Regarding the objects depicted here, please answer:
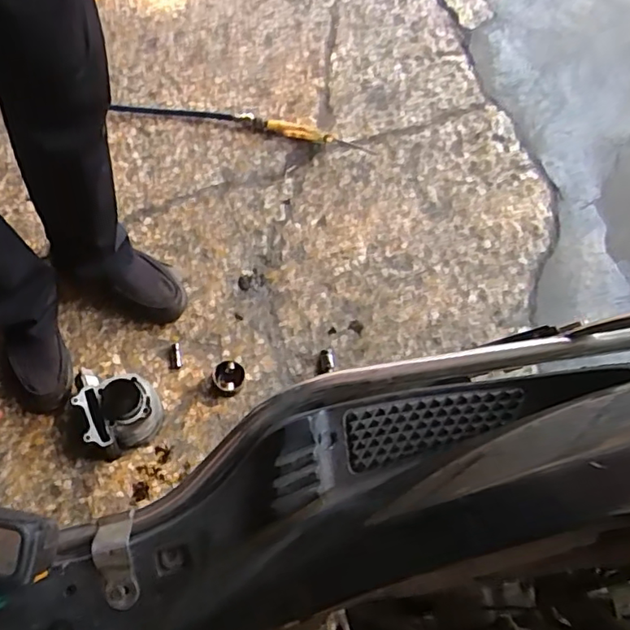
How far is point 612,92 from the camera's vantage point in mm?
1361

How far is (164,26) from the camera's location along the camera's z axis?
1240mm

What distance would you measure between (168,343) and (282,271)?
0.780 feet

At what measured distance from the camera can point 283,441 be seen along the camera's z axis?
1.603 ft

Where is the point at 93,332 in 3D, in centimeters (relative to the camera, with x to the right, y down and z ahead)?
(-37.2, 2.9, 92.0)

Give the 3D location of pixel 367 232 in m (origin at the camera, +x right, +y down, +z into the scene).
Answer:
(0.083, -0.140, 1.089)

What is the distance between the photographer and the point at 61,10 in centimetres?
55.9

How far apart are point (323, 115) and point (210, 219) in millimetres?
318

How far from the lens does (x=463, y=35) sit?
133.9cm

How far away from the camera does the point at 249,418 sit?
1.705ft

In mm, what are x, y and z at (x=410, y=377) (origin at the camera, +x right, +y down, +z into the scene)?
(79, 58, 528)

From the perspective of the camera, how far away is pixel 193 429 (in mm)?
875

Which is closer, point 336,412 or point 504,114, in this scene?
point 336,412

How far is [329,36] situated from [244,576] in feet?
3.722

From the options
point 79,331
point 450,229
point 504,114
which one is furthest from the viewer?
point 504,114

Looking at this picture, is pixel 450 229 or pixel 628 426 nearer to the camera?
pixel 628 426

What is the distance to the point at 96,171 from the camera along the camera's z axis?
2.344 feet

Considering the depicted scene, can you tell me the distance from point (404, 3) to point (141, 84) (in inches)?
22.83

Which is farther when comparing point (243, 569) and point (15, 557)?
point (243, 569)

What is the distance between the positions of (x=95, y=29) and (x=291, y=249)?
20.38 inches

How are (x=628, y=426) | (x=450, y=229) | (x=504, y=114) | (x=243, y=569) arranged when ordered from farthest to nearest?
(x=504, y=114)
(x=450, y=229)
(x=628, y=426)
(x=243, y=569)

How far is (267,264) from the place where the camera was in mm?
1029

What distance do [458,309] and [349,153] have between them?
36.1cm
